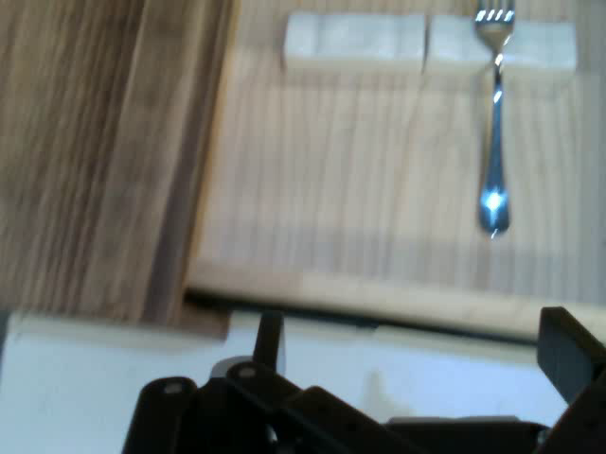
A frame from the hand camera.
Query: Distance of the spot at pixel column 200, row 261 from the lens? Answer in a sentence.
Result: The distance between the lens and the spot at pixel column 200, row 261 is 31.4cm.
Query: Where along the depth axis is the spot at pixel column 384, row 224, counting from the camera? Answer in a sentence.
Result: In this image, the depth of the spot at pixel column 384, row 224 is roughly 41.5cm.
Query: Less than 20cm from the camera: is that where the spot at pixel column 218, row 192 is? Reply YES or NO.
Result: NO
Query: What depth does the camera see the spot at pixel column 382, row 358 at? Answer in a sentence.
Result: From the viewpoint of this photo, the spot at pixel column 382, row 358 is 41.2cm away.
